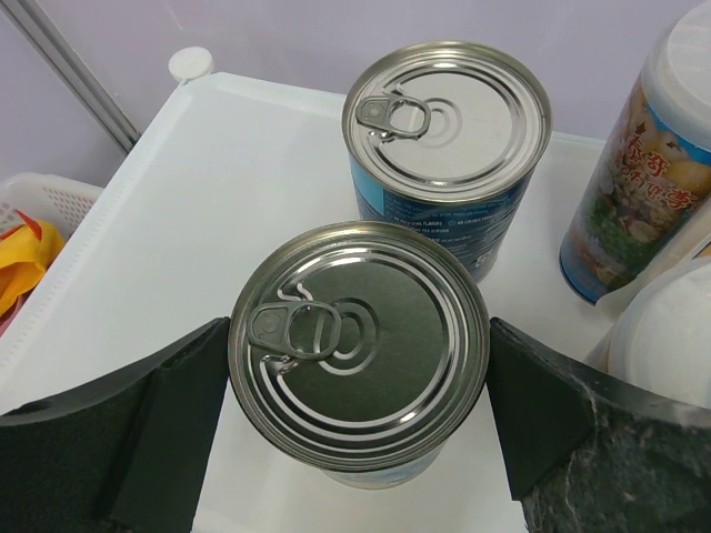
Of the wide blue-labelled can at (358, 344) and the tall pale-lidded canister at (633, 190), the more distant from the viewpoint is the tall pale-lidded canister.
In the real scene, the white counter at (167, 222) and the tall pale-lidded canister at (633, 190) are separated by 0.266 m, point to point.
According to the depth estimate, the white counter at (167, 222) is 0.291 m from the camera.
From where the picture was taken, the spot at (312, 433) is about 0.126 m away.
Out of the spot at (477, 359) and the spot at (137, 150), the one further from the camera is the spot at (137, 150).
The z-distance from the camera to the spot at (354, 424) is 0.128 m.
